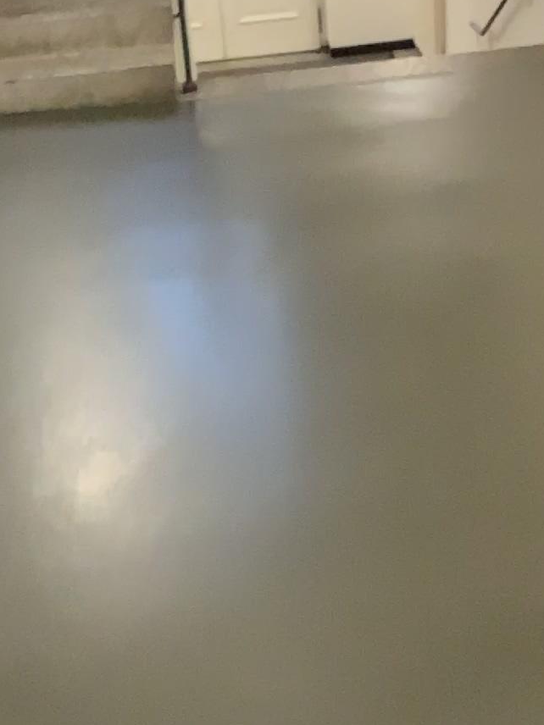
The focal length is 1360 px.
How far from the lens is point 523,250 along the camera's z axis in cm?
362

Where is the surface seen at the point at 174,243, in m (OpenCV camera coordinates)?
(-0.28, -0.34, 3.87)

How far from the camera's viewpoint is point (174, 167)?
14.7 feet

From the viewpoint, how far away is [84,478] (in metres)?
2.80

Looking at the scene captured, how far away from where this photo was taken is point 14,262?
3.84 m

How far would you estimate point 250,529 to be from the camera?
2.58 m

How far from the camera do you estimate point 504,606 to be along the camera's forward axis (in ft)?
7.56

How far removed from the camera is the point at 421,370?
3.08m

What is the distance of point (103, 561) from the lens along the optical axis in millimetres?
2527

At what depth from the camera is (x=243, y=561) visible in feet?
8.18
